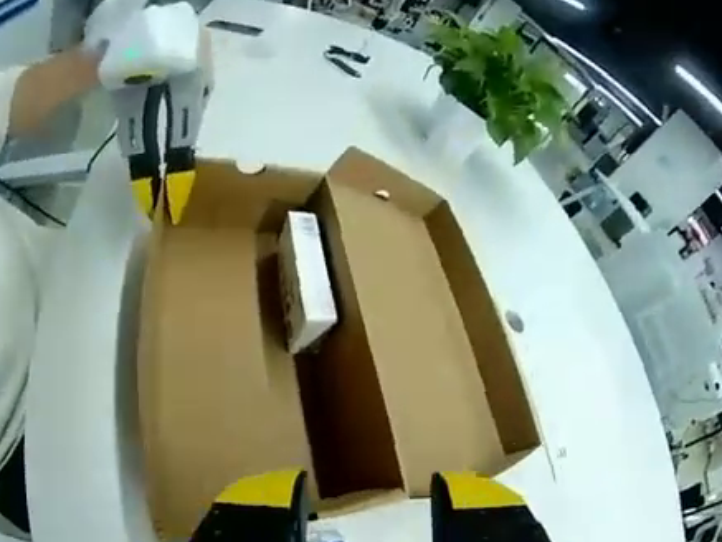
Say the depth of the shoe box seen at [380, 329]. Reply in plain English.
=> Approximately 0.263 metres.
The counter seen at [101, 412] or the spot at [134, 351], which one's closer? Reply in plain English.
=> The counter seen at [101, 412].
How far is the counter seen at [101, 412] away from the shoe box seen at [380, 329]? Reply in plain English.
=> That's roughly 0.236 metres.
How far back from the lens is the spot at [136, 228]? Reply in plain English.
=> 0.310 metres from the camera.
